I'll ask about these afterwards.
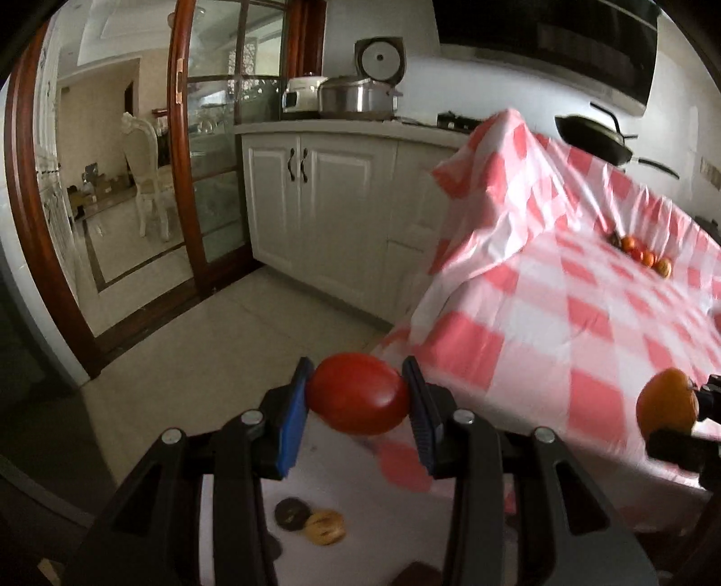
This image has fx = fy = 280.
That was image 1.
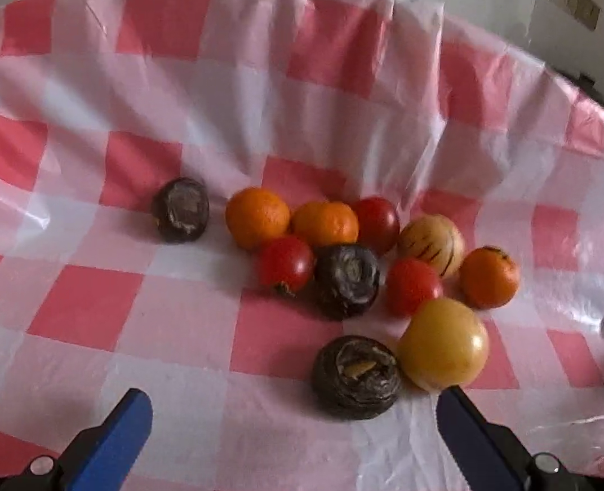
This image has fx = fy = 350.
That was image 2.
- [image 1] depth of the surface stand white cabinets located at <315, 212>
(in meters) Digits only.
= 0.970
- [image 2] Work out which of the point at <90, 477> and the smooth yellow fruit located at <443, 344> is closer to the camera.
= point at <90, 477>
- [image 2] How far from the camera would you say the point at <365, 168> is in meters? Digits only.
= 0.221
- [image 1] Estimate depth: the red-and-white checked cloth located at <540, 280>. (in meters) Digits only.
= 0.241
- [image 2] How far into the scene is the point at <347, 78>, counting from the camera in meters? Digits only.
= 0.187
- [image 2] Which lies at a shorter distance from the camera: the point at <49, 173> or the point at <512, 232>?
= point at <49, 173>
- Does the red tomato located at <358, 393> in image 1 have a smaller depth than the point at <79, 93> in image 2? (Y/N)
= Y
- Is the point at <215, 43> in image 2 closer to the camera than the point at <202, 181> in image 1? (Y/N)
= Y
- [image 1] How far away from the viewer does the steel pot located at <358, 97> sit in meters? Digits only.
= 0.820
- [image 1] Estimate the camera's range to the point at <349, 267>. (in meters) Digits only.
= 1.008
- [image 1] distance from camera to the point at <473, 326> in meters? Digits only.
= 0.177
